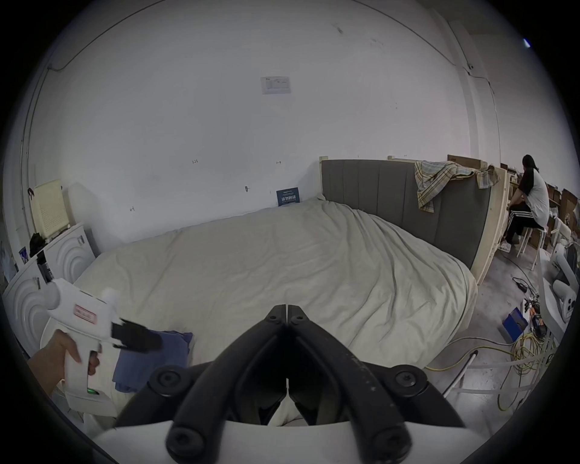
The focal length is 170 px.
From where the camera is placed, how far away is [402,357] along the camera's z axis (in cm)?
23.3

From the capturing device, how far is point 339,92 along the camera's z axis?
1.120 m

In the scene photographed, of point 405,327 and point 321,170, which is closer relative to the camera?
point 405,327

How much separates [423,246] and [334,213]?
0.517m

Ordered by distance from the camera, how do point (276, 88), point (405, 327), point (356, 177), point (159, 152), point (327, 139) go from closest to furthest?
point (405, 327) < point (356, 177) < point (159, 152) < point (276, 88) < point (327, 139)

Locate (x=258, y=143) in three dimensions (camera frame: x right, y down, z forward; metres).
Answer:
(-0.231, -0.650, 1.138)

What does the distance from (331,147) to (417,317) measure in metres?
1.353

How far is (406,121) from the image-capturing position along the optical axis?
1.379 metres

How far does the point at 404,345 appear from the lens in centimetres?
25.3

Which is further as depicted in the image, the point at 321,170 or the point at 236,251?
the point at 321,170

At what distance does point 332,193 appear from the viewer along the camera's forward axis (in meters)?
1.150

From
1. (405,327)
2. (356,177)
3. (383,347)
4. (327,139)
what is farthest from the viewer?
(327,139)

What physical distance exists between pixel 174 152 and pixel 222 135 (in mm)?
378

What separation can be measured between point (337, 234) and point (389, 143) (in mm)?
1437

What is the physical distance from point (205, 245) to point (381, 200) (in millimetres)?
862

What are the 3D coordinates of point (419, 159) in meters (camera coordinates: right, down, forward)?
(1.600, -0.914, 1.609)

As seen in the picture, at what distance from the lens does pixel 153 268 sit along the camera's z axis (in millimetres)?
617

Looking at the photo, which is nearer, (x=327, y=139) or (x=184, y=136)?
(x=184, y=136)

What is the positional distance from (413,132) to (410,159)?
1.097 ft

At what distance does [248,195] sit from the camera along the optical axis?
1253 mm

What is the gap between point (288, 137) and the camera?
117.8cm

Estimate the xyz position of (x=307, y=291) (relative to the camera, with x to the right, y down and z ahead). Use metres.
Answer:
(0.048, 0.161, 0.451)

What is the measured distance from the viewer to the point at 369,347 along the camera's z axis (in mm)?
272
